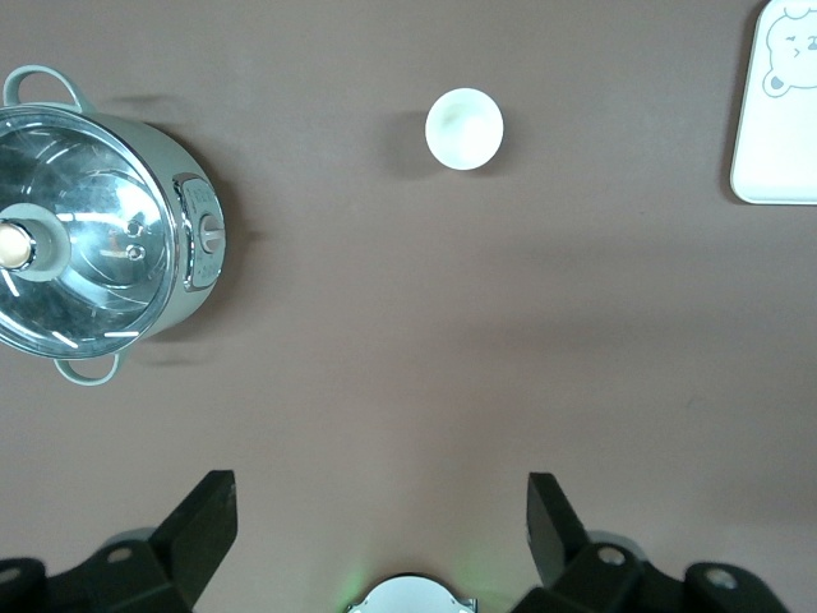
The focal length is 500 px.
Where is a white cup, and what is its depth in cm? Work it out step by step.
Location: (464, 121)
Endpoints: (425, 128), (502, 128)
Size in the image = 502 − 425 = 77 px
Actual size ≈ 7.8 cm
Distance from the camera = focal length × actual size ÷ size in the image = 500 × 7.8 ÷ 77 = 50.6 cm
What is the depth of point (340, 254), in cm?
60.3
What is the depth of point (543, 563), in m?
0.13
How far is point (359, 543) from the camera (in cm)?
69.8
